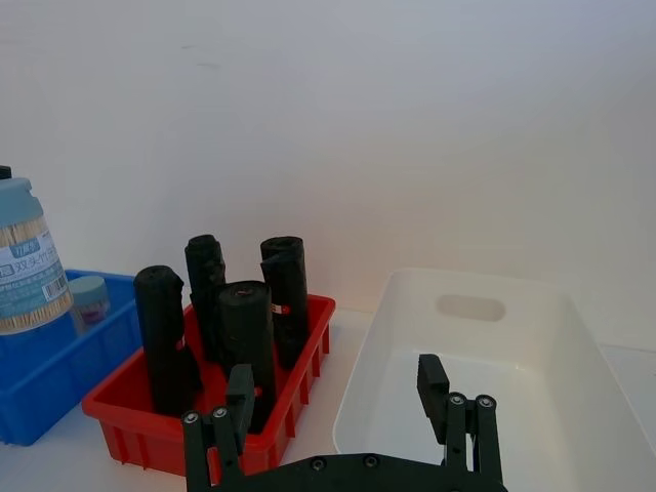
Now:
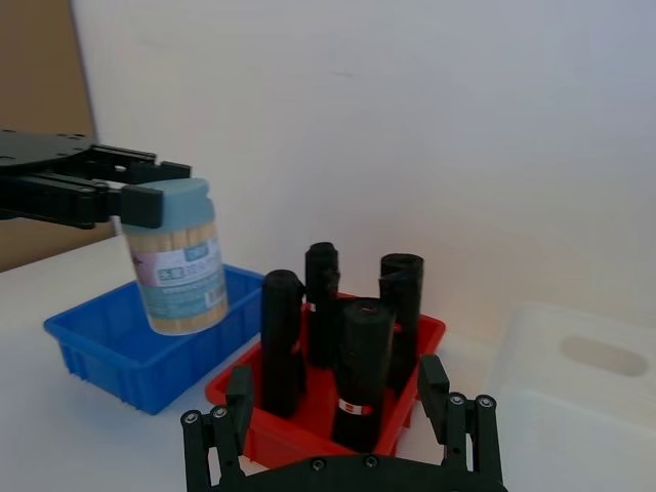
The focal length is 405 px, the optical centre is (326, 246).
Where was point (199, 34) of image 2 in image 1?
[43, 25]
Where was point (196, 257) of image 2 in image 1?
[25, 253]
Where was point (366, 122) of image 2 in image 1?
[238, 112]
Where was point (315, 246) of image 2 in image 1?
[193, 240]
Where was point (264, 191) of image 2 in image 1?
[144, 192]
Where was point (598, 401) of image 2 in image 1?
[471, 347]
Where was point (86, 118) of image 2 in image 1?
out of view
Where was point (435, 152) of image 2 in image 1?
[307, 137]
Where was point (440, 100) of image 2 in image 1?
[305, 87]
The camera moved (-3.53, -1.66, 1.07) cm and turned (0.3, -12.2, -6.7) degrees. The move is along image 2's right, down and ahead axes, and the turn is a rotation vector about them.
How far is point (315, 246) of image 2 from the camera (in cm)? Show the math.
Match in image 1: (193, 240)
Lens distortion: small
With the camera's turn undone = (193, 240) rotated by (-0.3, 12.2, 6.7) degrees = (285, 232)
Disparity in x = 285 - 315 = -30 px
Pixels from centre = 285 - 326 = -41 px
Depth = (focal length * move right - pixels from centre * move ahead) / disparity = (405 * (-3.53) - (-41) * 1.07) / (-30) = (-1429.65 - (-43.87)) / (-30) = -1385.78 / (-30) = 46.2 cm
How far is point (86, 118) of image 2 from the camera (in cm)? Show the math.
Match in image 1: out of view, so can't triangulate
Depth ≈ 81.8 cm
